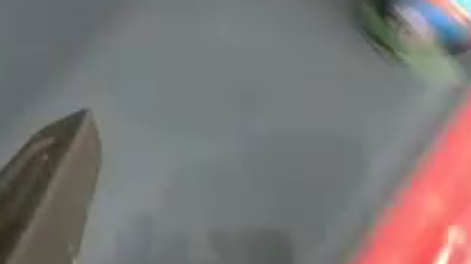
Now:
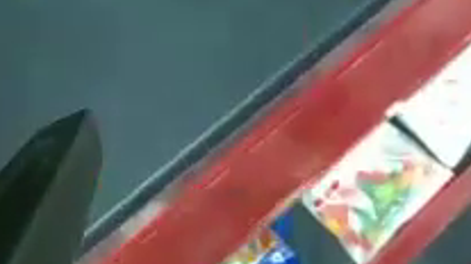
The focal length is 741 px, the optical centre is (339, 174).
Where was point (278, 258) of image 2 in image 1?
out of view
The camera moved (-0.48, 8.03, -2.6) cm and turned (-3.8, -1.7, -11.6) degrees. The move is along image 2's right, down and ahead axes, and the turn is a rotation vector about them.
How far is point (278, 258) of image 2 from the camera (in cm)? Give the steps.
Match in image 1: out of view, so can't triangulate
Depth: about 64.7 cm
